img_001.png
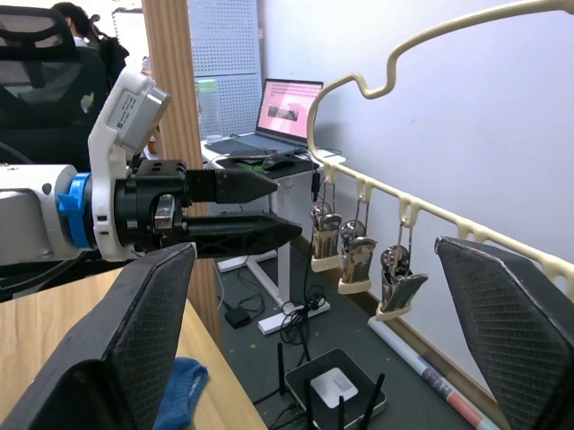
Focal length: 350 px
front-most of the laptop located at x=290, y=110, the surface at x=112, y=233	The surface at x=112, y=233
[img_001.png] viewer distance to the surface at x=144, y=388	0.068m
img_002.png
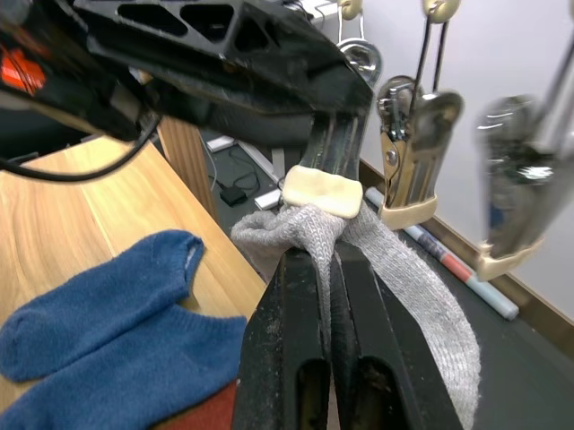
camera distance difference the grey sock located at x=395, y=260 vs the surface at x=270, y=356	0.043m
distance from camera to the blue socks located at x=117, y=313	0.287m
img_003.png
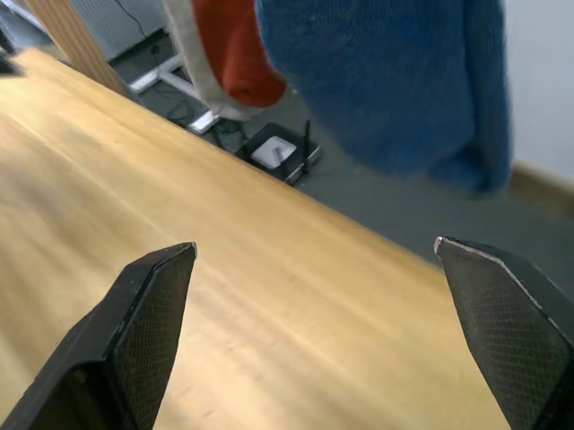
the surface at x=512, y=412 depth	0.070m
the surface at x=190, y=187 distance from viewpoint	0.341m
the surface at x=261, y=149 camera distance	1.136m
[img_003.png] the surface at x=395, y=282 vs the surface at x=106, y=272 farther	The surface at x=106, y=272
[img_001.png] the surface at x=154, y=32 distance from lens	0.395m
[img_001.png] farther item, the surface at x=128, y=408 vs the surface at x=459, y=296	The surface at x=459, y=296
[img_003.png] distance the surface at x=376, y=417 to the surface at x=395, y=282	0.092m
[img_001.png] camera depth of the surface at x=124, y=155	0.199m
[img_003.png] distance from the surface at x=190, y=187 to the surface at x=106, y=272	0.107m
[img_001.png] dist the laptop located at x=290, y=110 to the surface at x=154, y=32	0.972m
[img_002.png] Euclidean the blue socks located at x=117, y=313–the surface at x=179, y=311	0.051m
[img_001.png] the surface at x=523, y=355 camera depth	0.068m
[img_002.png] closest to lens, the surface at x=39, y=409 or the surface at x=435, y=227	The surface at x=39, y=409
